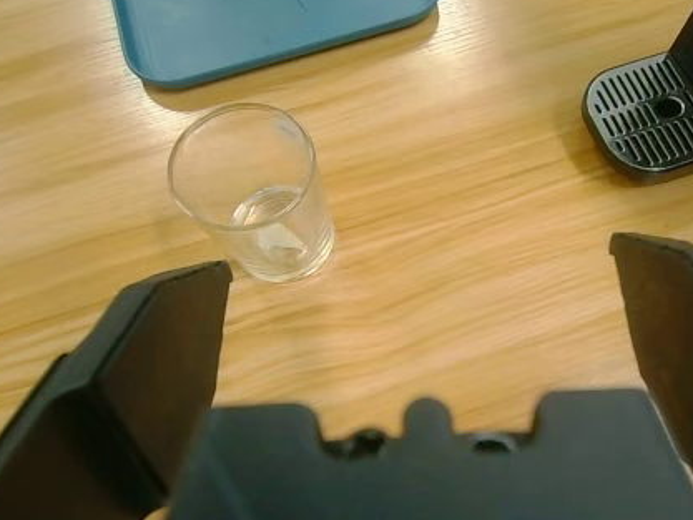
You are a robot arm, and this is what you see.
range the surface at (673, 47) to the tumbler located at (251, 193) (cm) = 29.6
